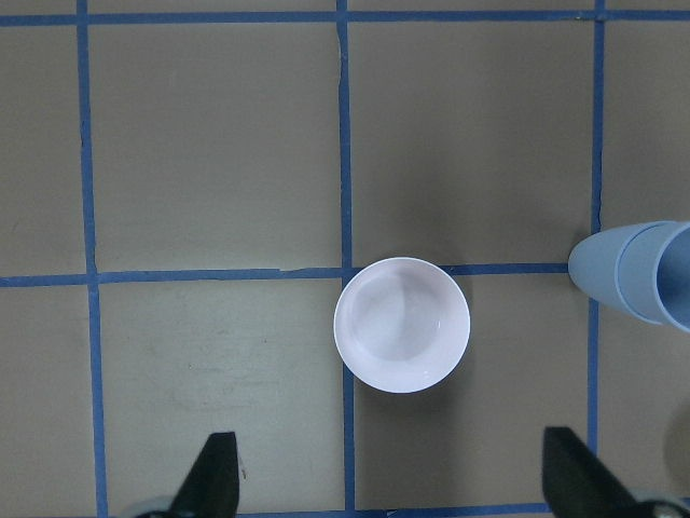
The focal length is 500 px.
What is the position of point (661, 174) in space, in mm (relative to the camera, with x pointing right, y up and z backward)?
(286, 78, -469)

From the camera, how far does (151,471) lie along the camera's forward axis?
486 millimetres

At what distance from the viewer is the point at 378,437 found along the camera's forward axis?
0.49m

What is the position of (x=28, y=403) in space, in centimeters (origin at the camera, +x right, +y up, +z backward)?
(-31.0, -13.8, -47.8)

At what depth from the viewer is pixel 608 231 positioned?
42.8cm

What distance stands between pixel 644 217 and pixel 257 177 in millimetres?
363

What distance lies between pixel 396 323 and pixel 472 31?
0.27m

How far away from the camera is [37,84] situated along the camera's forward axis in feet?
1.46

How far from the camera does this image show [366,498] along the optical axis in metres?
0.50

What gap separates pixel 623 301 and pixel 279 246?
0.955ft

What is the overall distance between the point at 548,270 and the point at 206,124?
34.4cm

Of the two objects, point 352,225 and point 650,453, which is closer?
point 352,225

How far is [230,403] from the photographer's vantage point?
1.578ft

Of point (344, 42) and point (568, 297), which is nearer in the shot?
point (344, 42)

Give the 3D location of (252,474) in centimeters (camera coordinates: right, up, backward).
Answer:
(-9.8, -21.0, -48.9)

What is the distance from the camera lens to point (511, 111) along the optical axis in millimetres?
459

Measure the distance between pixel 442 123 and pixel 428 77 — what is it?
0.04m

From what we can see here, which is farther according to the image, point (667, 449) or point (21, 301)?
point (667, 449)

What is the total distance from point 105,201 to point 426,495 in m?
0.42

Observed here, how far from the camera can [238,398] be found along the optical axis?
481 millimetres

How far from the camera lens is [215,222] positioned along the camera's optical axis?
465 millimetres
